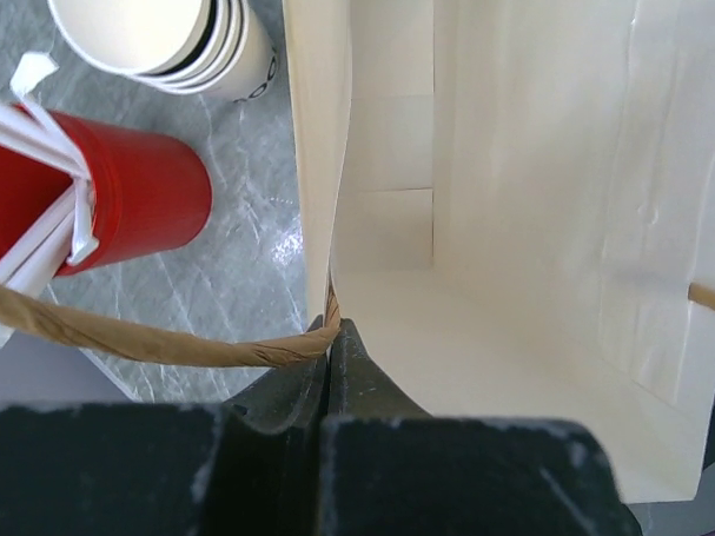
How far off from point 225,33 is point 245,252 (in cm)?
20.2

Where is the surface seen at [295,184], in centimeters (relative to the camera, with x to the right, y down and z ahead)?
(-5.5, -7.4, 40.9)

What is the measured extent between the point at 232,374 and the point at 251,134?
226 mm

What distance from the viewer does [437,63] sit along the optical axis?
1.008 feet

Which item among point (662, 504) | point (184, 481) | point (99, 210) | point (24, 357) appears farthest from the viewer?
point (24, 357)

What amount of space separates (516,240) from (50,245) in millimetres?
283

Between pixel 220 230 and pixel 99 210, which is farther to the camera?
pixel 220 230

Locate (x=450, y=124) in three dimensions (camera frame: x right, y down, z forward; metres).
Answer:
(0.062, -0.095, 0.306)

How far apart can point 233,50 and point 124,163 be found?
102 millimetres

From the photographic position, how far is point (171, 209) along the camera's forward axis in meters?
0.352

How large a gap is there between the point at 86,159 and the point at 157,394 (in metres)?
0.276

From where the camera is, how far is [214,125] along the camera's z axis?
40.9cm

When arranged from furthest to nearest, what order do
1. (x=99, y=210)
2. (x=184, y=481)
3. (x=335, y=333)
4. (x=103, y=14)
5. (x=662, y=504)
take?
(x=662, y=504) → (x=99, y=210) → (x=103, y=14) → (x=335, y=333) → (x=184, y=481)

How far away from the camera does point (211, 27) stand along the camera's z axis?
248mm

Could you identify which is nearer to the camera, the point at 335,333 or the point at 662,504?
the point at 335,333

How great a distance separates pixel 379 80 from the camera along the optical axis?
31.9cm

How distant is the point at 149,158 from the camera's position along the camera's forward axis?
13.21 inches

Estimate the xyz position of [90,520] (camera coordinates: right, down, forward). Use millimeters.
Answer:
(-17, 16, 29)

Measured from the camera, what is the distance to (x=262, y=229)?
420 mm

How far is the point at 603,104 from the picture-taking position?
19.4cm

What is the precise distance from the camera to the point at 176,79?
0.264 m

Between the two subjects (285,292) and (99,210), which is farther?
(285,292)

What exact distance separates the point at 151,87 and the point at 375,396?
420 millimetres
